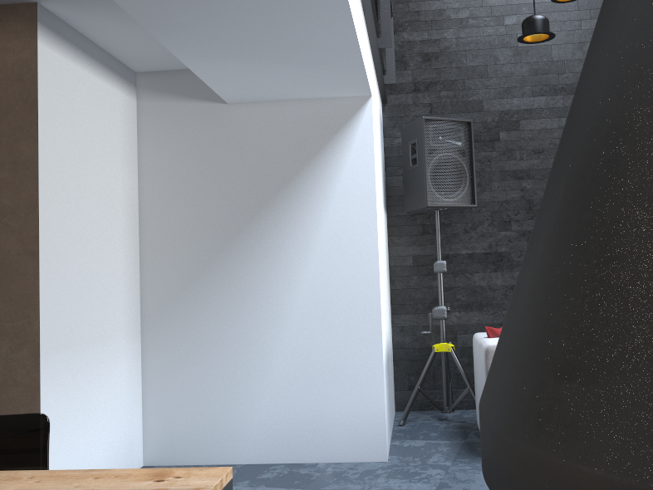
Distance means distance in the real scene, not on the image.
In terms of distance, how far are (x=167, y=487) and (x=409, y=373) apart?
473cm

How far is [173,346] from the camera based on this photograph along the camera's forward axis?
4.66 metres

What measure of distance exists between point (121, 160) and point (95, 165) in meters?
0.38

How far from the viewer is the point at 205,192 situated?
4.68 m

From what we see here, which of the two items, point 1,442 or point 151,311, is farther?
point 151,311

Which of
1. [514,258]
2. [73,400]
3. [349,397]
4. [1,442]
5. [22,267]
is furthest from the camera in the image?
[514,258]

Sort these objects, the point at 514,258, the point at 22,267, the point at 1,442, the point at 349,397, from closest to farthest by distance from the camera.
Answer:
1. the point at 1,442
2. the point at 22,267
3. the point at 349,397
4. the point at 514,258

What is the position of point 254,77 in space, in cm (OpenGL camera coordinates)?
(-40, 93, -408)

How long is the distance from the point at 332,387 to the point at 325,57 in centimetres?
199

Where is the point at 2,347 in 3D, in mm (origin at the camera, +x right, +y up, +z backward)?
(-1500, -473, -3477)

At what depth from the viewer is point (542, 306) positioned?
0.85m

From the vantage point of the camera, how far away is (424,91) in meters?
6.15

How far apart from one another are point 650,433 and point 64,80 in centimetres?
367

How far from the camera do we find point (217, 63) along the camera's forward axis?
12.4 ft

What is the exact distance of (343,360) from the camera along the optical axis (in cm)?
453

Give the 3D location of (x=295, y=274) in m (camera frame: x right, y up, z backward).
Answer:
(-0.19, -0.18, -4.59)

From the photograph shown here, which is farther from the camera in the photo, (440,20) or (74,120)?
(440,20)

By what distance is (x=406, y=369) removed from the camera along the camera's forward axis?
6079mm

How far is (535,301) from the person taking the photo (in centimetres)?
88

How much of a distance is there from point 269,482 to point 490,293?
2.66m

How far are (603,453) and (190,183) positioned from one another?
166 inches

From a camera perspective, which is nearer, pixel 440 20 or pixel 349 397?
pixel 349 397

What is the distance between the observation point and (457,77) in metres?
6.12
